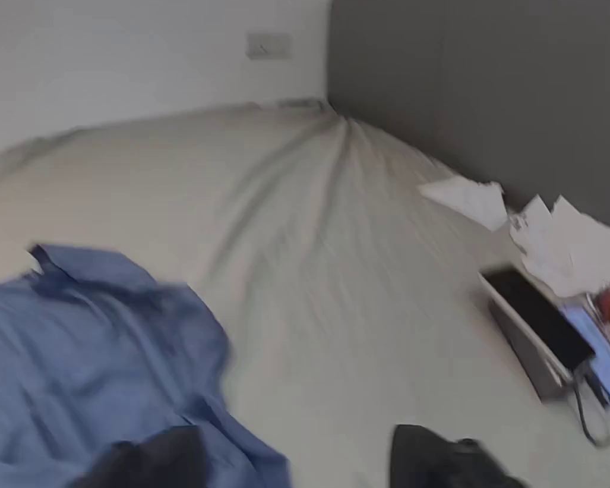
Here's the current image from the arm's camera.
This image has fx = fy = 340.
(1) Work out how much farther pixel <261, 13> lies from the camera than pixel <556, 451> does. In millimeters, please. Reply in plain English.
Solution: Roughly 949 mm.
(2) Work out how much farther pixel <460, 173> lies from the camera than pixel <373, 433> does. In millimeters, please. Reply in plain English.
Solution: Roughly 479 mm.
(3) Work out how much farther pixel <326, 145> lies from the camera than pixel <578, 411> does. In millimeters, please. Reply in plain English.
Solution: Roughly 618 mm.
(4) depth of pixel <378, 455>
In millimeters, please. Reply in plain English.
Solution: Roughly 226 mm.
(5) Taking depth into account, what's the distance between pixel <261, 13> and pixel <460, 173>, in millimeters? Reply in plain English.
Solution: My estimate is 1024 mm.
